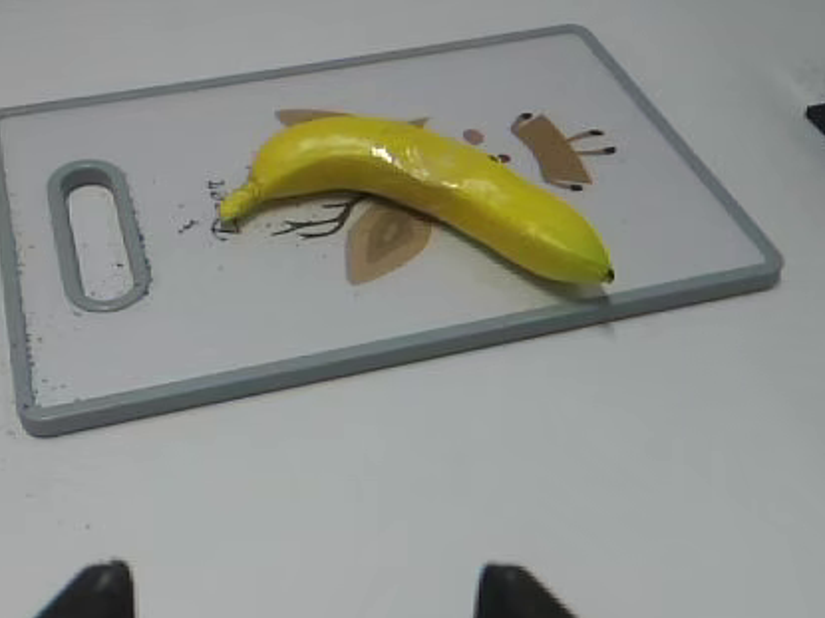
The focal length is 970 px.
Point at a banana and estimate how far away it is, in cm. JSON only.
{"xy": [414, 167], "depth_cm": 45.1}
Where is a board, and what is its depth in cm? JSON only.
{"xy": [150, 312], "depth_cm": 43.4}
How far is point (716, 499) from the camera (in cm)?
37.7
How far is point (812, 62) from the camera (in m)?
0.555
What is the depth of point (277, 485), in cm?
38.2
